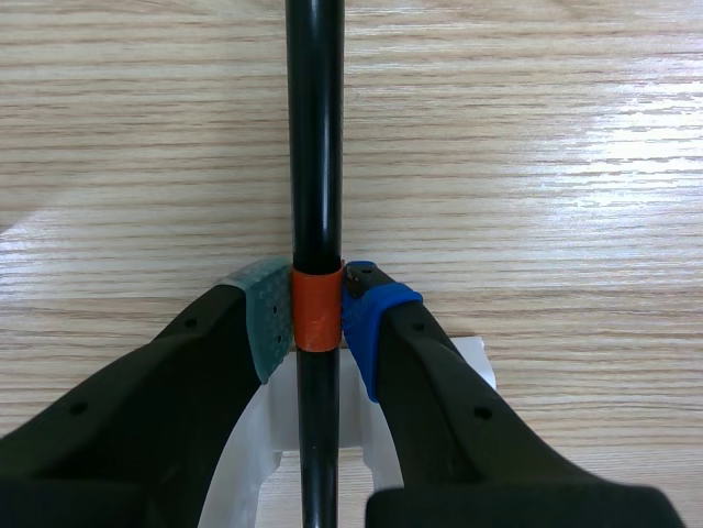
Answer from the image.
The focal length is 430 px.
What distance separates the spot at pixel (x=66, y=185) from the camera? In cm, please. 11.7 cm
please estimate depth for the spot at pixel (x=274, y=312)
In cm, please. 10.4 cm
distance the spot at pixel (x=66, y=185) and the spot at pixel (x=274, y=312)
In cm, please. 7.0 cm
